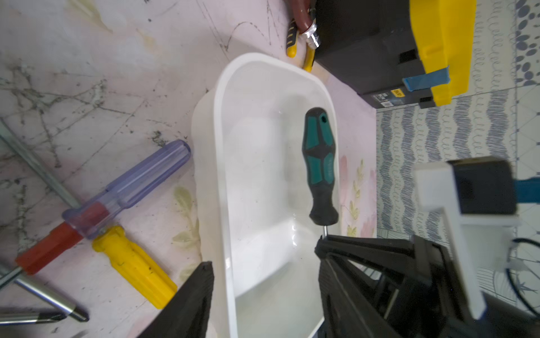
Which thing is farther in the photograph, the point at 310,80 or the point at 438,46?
the point at 438,46

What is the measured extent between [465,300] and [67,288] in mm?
253

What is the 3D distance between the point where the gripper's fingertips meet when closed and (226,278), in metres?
0.042

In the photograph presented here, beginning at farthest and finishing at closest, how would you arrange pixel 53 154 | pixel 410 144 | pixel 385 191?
1. pixel 385 191
2. pixel 410 144
3. pixel 53 154

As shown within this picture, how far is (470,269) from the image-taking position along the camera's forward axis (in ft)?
0.391

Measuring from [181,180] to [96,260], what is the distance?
2.90 inches

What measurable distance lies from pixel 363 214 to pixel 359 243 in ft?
1.142

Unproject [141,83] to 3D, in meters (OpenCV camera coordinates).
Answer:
(-0.096, -0.058, 0.145)

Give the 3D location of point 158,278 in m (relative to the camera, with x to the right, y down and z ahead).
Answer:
(-0.080, 0.079, 0.140)

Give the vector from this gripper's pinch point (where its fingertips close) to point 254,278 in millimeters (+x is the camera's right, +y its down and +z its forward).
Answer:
(-14, 73, 124)

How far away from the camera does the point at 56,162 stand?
0.377 feet

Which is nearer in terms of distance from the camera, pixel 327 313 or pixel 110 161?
pixel 327 313

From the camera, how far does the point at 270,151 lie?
0.234m

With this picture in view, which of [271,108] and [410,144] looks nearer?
[271,108]

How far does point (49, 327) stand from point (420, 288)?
239 mm

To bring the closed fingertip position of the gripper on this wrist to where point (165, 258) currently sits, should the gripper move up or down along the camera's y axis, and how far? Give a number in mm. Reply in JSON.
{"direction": "down", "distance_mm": 23}

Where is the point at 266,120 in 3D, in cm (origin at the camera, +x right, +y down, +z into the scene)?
(0.0, -5.0, 23.0)

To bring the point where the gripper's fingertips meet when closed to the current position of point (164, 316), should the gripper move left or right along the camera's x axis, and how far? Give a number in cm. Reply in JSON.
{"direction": "left", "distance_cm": 3.4}

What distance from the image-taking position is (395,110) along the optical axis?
1.955ft

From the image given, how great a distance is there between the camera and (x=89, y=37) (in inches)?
4.89

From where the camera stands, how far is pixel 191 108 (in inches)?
6.80

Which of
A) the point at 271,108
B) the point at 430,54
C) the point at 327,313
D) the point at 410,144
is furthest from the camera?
the point at 410,144

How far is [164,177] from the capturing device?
142mm

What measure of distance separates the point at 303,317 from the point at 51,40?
0.989ft

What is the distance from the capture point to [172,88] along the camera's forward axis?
161 millimetres

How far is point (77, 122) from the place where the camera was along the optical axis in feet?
0.396

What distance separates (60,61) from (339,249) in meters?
0.246
